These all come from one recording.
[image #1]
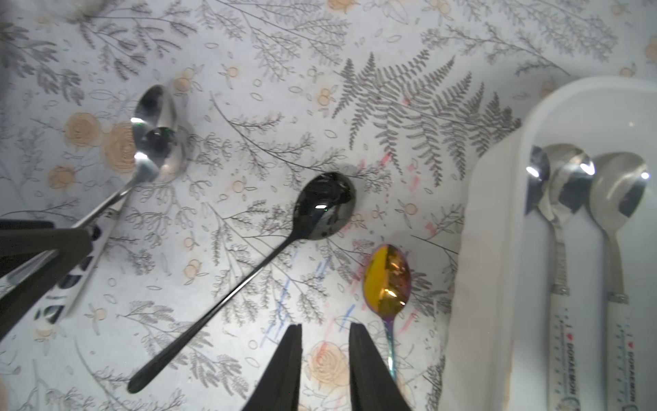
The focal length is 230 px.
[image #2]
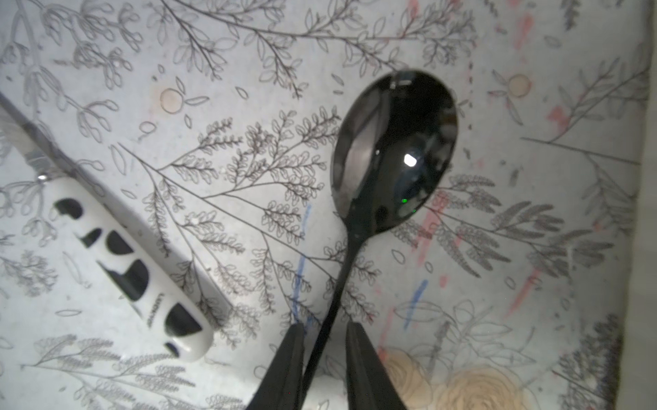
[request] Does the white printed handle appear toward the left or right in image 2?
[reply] left
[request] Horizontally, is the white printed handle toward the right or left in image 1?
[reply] right
